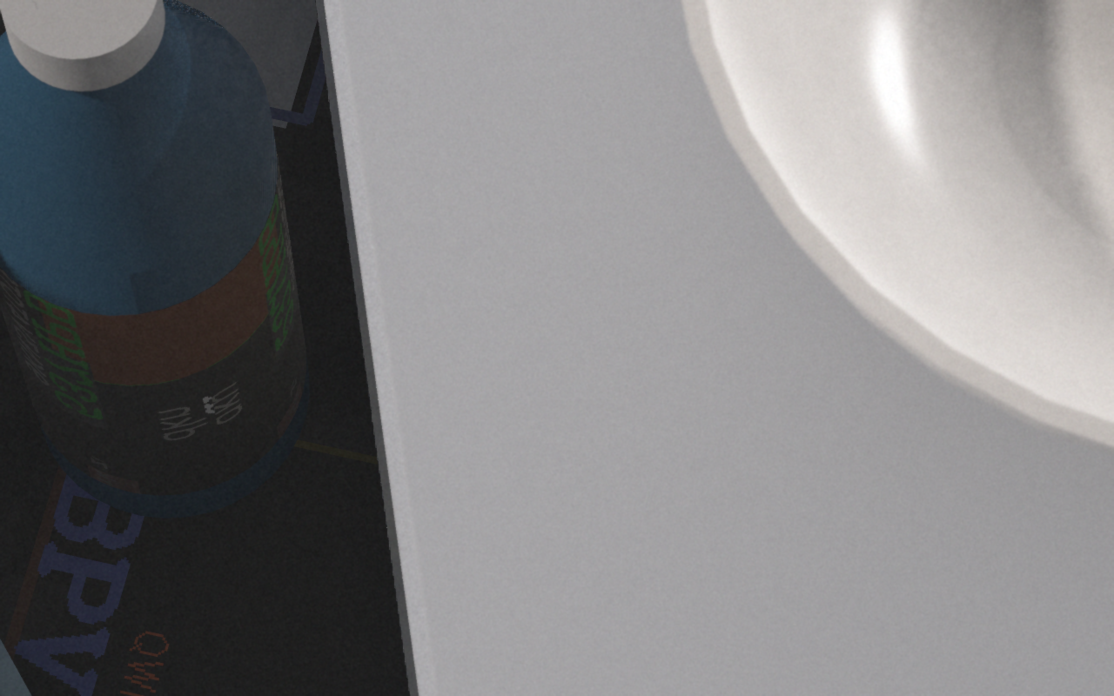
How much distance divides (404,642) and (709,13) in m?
0.384

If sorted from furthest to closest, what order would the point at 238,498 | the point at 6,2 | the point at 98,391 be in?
1. the point at 238,498
2. the point at 98,391
3. the point at 6,2

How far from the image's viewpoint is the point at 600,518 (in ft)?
1.577

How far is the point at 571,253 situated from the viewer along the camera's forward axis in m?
0.496

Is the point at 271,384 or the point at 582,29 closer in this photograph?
the point at 582,29

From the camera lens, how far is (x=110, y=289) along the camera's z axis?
0.735m

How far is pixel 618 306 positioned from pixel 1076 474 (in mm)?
65

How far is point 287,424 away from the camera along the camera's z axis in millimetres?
847

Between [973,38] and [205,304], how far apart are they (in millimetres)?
284

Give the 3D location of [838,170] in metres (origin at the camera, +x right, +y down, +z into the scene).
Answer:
(0.037, -0.023, 0.481)

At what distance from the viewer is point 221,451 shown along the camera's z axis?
32.52 inches

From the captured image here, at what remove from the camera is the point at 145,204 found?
0.719 metres

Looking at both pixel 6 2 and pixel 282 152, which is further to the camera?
pixel 282 152

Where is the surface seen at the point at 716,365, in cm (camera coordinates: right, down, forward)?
(2.1, 0.2, 48.9)

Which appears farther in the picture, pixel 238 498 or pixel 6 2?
pixel 238 498

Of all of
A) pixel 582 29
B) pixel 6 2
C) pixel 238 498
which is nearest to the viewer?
pixel 582 29

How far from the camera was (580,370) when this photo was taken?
1.604ft

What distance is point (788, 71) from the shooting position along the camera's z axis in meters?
0.482

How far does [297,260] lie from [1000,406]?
1.482ft

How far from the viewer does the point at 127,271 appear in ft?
2.391

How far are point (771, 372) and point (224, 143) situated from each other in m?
0.259

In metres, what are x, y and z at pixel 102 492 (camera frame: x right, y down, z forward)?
(-0.105, 0.033, 0.850)

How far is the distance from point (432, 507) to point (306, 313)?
39.8 cm
